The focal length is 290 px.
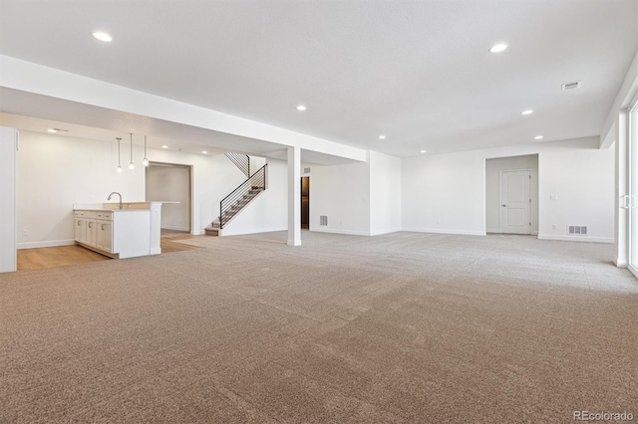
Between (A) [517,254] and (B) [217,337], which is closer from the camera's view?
(B) [217,337]

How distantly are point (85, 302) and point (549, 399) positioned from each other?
411 cm

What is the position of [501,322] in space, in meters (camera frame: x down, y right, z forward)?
(0.98, 1.61, 2.60)

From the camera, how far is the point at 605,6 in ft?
9.16

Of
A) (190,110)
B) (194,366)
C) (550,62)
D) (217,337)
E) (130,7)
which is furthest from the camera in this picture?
(190,110)

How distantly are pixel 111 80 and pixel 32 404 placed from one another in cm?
438

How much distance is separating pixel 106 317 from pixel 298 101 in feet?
13.9

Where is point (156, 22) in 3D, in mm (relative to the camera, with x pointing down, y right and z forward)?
(-1935, -1661, 3002)

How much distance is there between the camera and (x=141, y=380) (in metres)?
1.76

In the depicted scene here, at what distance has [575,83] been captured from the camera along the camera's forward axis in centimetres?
457

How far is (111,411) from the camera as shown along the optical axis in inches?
58.7

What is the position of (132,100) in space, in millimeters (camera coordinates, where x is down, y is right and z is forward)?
(-1787, -2979, 4695)

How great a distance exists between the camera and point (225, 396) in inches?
63.3

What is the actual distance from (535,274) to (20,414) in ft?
18.1

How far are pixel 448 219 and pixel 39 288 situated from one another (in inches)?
420

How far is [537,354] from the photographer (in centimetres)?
205

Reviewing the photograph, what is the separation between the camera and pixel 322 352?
82.0 inches

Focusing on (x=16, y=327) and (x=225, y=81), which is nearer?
(x=16, y=327)

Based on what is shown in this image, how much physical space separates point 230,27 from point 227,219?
8.24 m

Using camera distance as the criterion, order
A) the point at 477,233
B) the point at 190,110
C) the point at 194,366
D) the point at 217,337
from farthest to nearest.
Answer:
the point at 477,233
the point at 190,110
the point at 217,337
the point at 194,366

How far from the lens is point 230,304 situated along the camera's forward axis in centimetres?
312

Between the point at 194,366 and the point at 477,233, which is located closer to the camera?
the point at 194,366

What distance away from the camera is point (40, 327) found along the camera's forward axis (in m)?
2.52
